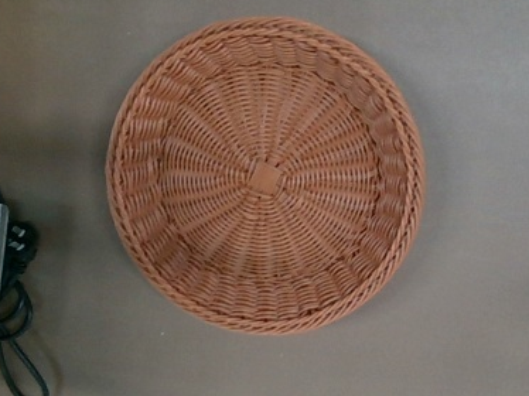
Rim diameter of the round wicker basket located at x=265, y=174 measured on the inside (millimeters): 272 millimetres
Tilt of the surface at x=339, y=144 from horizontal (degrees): 1°
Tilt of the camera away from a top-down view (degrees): 13°
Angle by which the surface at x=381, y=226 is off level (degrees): 52°
